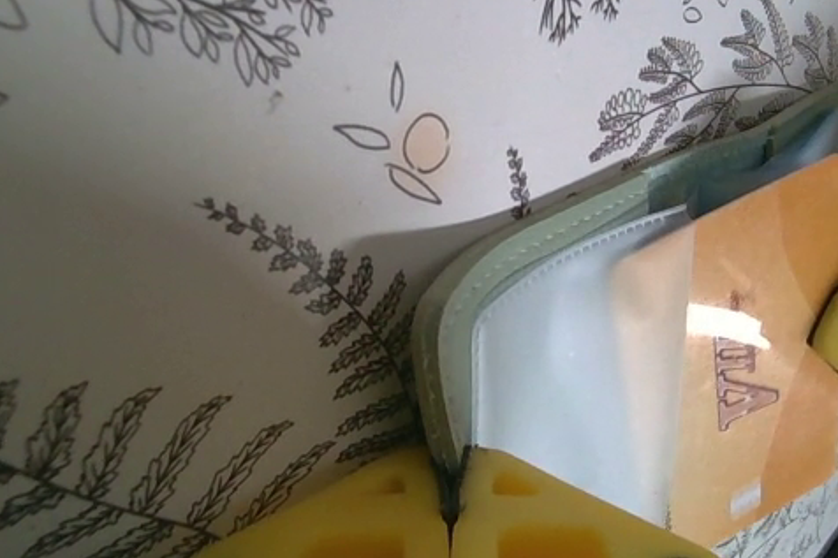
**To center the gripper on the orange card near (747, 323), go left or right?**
Right

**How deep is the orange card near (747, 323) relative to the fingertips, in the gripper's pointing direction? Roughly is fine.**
~4 cm

